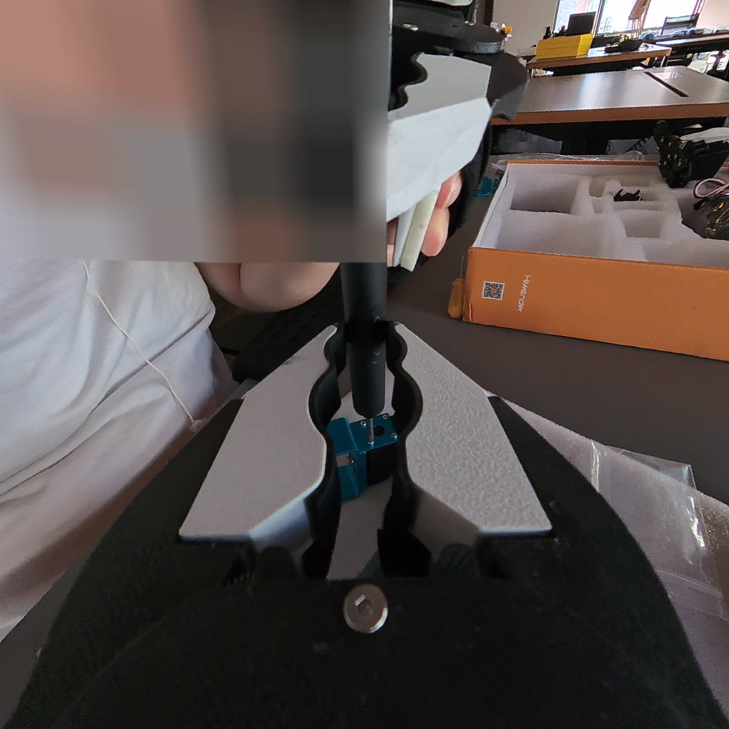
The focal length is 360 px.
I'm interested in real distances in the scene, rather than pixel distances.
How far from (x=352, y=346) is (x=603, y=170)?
0.576m

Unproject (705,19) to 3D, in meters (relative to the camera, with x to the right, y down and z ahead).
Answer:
(4.729, -4.777, 4.804)

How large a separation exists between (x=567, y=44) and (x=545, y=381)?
122.40 inches

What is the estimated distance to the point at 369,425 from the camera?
0.205 metres

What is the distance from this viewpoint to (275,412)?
0.299 feet

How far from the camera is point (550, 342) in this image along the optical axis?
353 millimetres

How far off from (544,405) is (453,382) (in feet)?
0.757

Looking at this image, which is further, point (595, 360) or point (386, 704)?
point (595, 360)

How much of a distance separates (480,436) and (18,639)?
28.3 cm

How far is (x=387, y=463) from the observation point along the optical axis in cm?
23.3

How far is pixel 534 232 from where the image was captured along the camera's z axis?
43.1 cm

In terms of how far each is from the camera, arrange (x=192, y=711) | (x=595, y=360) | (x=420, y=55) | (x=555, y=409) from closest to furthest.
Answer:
1. (x=192, y=711)
2. (x=420, y=55)
3. (x=555, y=409)
4. (x=595, y=360)

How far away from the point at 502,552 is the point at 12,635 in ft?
0.942

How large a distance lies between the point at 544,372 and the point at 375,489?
189mm

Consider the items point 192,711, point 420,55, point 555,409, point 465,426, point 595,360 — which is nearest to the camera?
point 192,711

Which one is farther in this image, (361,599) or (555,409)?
(555,409)

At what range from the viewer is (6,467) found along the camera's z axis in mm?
248

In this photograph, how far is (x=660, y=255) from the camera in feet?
1.126

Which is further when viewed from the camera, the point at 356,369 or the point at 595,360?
the point at 595,360

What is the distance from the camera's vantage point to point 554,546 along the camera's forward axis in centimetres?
6.1

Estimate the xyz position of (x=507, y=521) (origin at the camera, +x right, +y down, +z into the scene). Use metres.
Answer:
(0.026, 0.029, 0.065)

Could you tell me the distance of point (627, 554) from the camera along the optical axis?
2.35 inches

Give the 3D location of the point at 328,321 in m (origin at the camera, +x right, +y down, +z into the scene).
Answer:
(-0.037, -0.044, 0.374)
